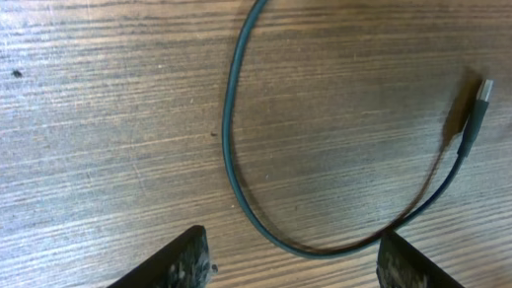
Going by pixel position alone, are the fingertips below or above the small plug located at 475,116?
Below
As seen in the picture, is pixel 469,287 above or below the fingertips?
Below
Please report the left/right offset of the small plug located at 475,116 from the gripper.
Right by 11.1 centimeters
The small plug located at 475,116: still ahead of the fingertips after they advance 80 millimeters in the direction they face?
Yes
